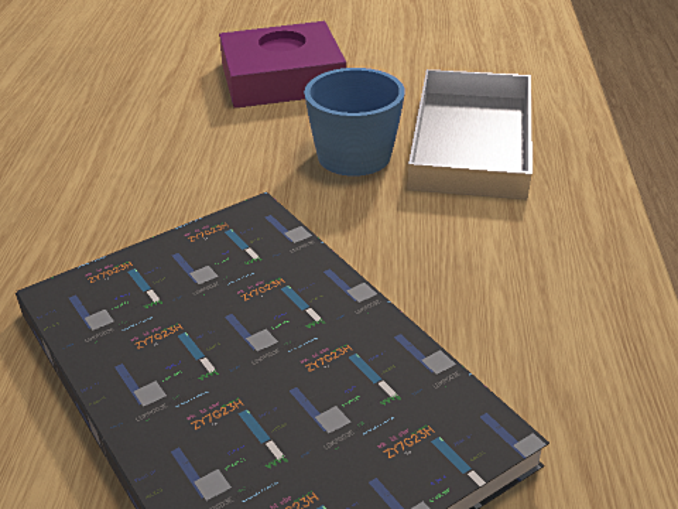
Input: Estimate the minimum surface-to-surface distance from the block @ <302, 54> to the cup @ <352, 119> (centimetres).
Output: 6
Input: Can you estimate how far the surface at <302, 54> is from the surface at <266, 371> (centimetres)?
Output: 32
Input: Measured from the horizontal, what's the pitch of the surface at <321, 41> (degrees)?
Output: 0
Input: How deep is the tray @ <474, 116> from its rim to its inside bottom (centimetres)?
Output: 2
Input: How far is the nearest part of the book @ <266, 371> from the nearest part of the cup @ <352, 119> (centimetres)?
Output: 6
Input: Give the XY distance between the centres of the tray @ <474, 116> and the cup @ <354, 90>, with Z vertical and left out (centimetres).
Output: 8
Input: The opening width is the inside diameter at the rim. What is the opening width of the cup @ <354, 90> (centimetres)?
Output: 6
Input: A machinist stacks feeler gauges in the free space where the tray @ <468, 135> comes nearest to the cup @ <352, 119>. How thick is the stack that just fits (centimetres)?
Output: 1
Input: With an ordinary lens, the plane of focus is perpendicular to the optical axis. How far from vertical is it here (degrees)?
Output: 39
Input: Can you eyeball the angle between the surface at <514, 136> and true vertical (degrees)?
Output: 90
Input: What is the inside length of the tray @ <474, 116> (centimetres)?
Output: 13
